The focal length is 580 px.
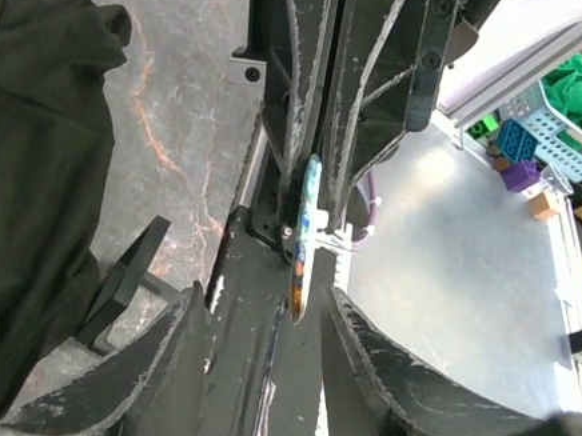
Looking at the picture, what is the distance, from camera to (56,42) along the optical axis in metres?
0.445

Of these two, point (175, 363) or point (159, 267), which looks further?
point (159, 267)

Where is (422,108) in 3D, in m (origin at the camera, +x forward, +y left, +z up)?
(0.207, -0.047, 0.039)

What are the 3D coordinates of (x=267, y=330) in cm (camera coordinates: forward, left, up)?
(46.8, 1.9, -9.2)

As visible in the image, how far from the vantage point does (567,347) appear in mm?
765

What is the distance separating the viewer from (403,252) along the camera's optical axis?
0.636 m

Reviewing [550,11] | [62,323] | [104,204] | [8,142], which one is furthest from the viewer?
[550,11]

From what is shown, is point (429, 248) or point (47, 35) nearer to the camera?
point (47, 35)

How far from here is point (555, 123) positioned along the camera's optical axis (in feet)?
2.964

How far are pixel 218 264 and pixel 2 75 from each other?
21.6 centimetres

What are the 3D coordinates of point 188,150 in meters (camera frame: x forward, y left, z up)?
(0.510, 0.091, 0.060)

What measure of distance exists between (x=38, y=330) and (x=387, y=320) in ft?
1.092

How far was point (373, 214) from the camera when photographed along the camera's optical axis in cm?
62.5

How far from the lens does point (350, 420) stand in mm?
92

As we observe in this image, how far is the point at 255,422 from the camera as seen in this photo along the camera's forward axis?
41.9cm

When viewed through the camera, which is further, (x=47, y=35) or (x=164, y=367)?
(x=47, y=35)

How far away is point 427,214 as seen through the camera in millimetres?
703

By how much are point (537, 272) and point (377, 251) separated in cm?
32.5

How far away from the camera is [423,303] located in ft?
2.017

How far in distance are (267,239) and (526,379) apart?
0.373 meters

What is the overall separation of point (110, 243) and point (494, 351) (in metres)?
0.452

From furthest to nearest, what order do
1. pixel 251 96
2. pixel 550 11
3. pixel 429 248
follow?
pixel 429 248 → pixel 251 96 → pixel 550 11
